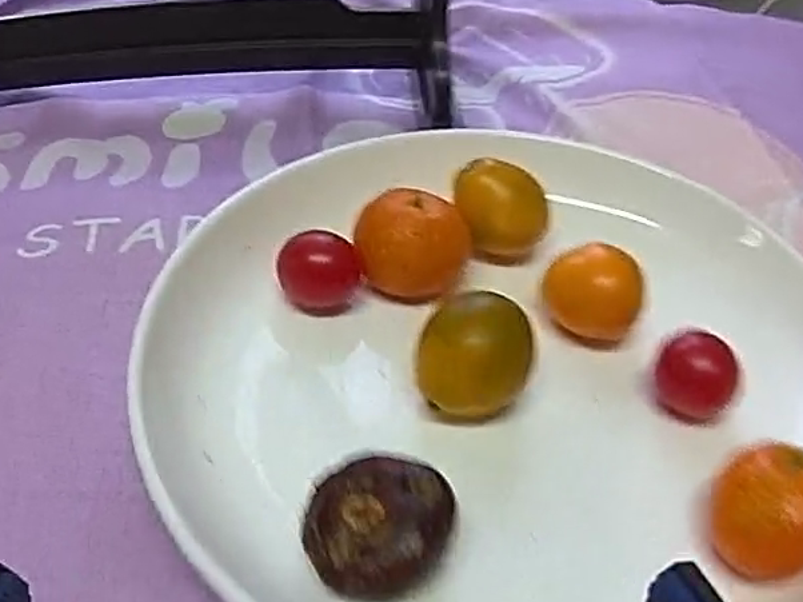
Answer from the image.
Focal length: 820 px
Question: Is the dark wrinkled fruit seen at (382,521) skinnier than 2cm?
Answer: No.

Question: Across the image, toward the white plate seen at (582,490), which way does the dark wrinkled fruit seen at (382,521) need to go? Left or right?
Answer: Right.

